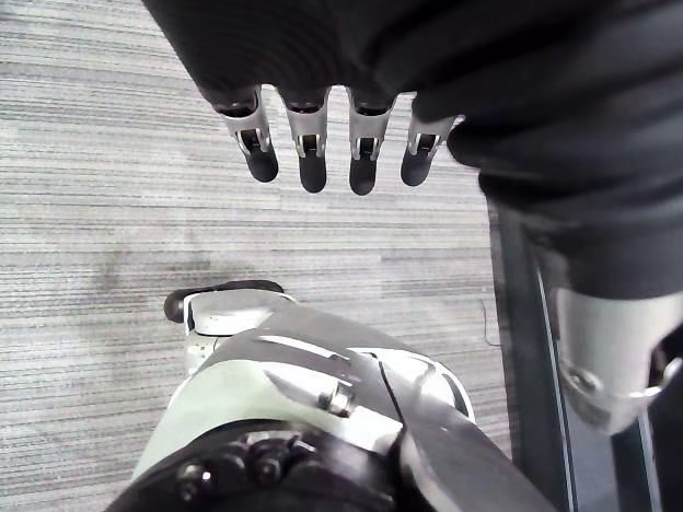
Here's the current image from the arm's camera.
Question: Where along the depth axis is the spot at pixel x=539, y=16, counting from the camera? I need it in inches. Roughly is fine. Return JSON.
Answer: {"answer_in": 2}

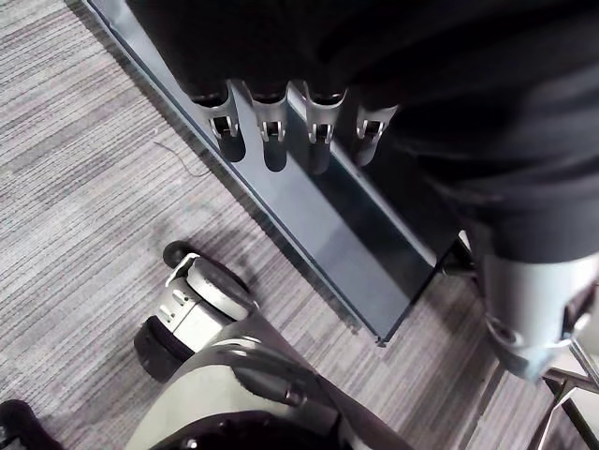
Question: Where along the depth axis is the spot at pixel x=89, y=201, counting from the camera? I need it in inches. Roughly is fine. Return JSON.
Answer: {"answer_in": 20}

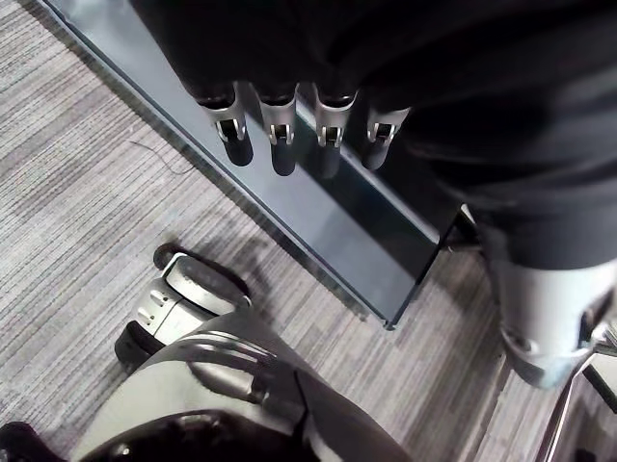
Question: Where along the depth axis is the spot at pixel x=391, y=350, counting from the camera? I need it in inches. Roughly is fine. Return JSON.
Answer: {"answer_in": 27}

